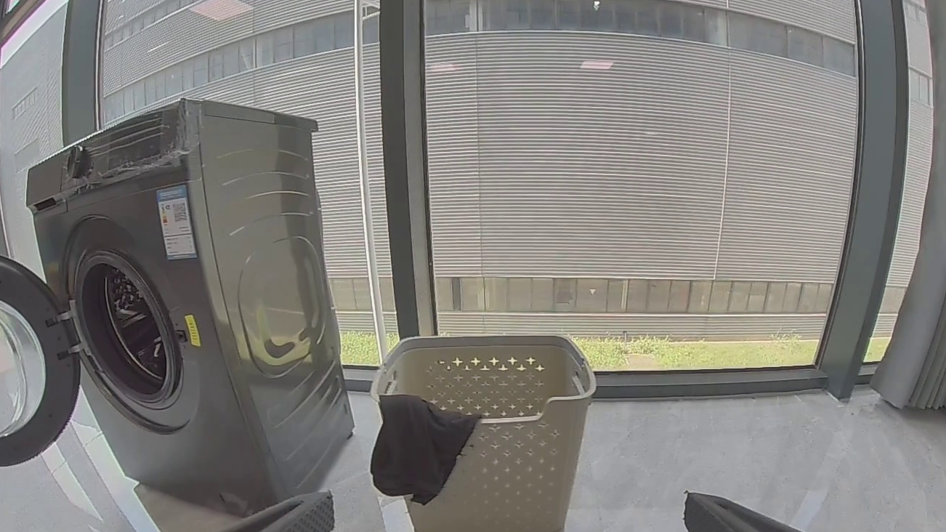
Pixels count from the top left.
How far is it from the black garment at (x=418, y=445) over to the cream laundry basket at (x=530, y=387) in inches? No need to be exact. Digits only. 14
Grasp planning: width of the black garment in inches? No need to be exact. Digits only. 5
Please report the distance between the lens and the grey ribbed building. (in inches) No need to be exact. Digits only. 33
